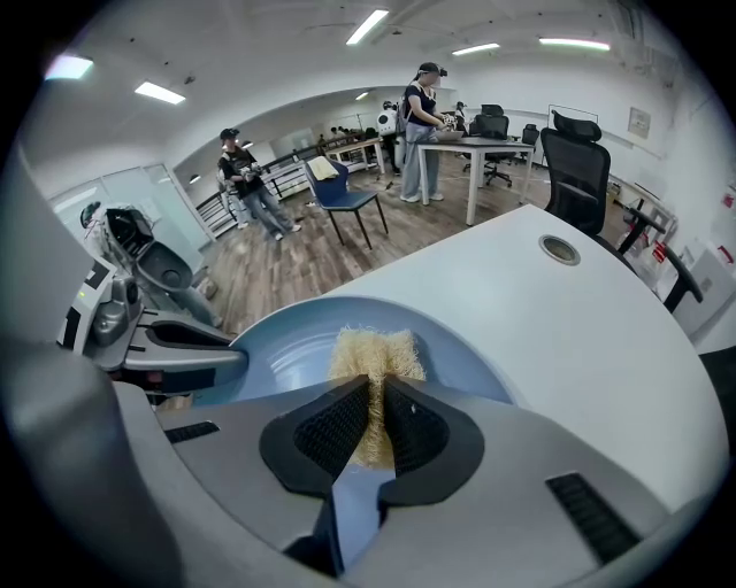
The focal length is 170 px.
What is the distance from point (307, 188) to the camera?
3930mm

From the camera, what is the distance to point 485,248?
199 mm

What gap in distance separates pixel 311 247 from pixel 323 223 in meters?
0.560

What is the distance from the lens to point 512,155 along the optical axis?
71.18 inches

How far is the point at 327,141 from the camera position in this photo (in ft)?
12.354

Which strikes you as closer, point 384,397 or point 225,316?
point 384,397

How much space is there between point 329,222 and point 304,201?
5.628 feet

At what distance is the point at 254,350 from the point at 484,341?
0.680 feet

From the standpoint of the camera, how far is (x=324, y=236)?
197.1 centimetres

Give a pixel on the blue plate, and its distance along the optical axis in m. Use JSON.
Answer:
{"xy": [288, 349], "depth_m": 0.149}

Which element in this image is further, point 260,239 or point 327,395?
point 260,239

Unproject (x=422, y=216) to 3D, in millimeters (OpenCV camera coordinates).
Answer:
(515, -859, 1804)

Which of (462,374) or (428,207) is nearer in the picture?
(462,374)

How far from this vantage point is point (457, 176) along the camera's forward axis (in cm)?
261.4

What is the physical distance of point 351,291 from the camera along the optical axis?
197 mm

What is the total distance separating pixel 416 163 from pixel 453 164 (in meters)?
2.384

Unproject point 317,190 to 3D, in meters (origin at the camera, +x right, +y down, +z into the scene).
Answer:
(-0.493, -0.880, 1.306)

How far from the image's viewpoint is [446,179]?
2.542 metres
